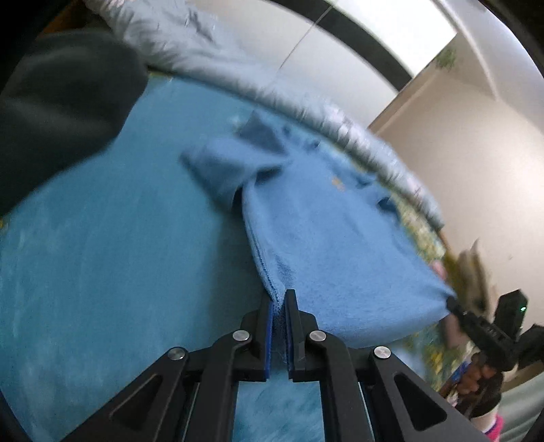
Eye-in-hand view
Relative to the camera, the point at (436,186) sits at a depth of 201.3 cm.
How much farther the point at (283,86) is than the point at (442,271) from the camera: 12.0 cm.
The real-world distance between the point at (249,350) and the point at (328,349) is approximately 3.1 cm.
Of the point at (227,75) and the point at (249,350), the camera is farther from the point at (227,75).
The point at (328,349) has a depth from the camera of 6.8 cm.
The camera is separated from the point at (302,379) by 6.4 cm.
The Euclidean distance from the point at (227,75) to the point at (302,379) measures 60.7 cm.
